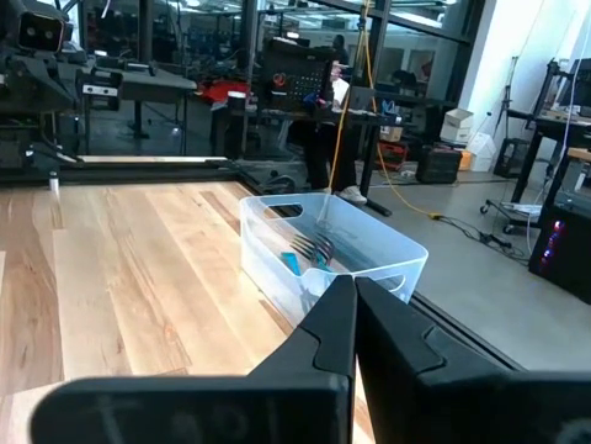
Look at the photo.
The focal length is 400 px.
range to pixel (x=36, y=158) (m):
0.7
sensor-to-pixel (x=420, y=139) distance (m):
5.1
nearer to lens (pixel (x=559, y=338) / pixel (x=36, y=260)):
pixel (x=36, y=260)
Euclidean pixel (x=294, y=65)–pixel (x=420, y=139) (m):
3.1
